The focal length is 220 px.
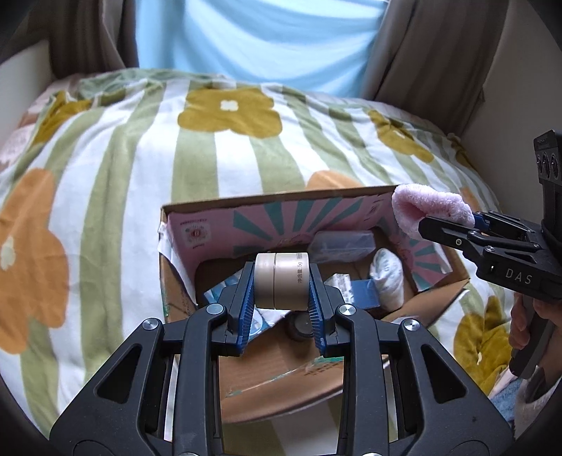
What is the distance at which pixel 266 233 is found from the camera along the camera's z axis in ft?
0.78

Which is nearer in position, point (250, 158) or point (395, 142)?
point (250, 158)

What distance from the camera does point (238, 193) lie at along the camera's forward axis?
316mm

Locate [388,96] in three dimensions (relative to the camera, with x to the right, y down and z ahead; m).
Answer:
(0.510, -0.563, 0.834)

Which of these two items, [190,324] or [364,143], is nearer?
[190,324]

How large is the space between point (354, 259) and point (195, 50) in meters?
0.96

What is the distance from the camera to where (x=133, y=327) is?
171mm

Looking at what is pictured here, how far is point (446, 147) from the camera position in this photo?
76.4cm

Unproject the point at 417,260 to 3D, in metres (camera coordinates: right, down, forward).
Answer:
(0.201, 0.068, 0.270)

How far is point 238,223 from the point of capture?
208mm

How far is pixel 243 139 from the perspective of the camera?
39.7 cm

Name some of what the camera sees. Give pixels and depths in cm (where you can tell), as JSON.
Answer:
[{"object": "small beige jar", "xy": [282, 284], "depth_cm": 10.3}, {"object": "open cardboard box", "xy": [197, 213], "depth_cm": 18.2}, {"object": "clear plastic packet", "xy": [342, 242]}, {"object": "flowered striped blanket", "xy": [116, 168], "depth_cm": 25.1}]

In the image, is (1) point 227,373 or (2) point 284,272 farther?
(1) point 227,373

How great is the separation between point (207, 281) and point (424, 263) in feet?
0.95

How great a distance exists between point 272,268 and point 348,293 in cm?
14.3

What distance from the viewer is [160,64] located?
2.132 ft

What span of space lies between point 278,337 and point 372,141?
0.57 m

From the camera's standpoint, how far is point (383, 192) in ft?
0.85
